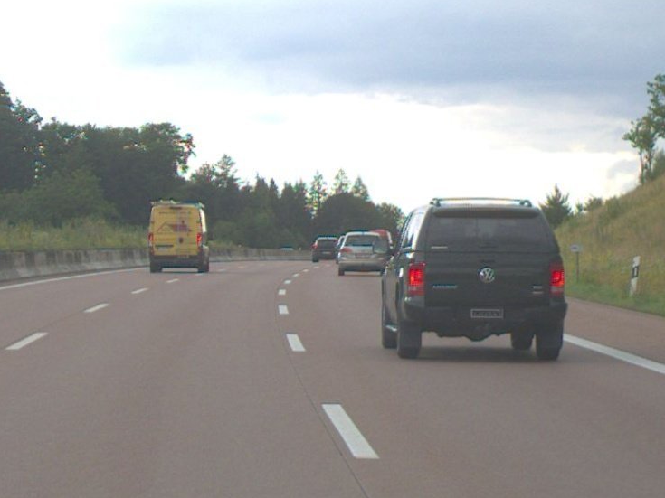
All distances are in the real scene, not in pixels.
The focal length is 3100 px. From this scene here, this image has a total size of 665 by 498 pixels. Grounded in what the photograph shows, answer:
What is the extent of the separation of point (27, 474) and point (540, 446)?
4.30 meters

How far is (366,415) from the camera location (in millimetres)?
24095

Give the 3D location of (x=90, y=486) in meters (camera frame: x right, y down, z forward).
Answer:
(-1.38, 1.35, 17.64)

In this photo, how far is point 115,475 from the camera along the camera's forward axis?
1838 cm

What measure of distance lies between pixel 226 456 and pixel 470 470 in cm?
163

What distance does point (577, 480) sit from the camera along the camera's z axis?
18.4 meters

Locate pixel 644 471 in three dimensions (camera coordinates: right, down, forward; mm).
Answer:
(1926, 1364, 19262)

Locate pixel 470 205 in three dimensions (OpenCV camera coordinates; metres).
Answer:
(1.52, -0.47, 34.21)

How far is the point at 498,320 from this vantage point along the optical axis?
110ft

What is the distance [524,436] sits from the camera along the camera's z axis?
22.1 m

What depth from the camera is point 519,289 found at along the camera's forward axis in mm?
33664

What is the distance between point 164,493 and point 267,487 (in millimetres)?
810

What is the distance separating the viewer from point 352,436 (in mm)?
21814

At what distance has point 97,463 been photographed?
63.5ft

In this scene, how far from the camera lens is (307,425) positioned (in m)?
22.9
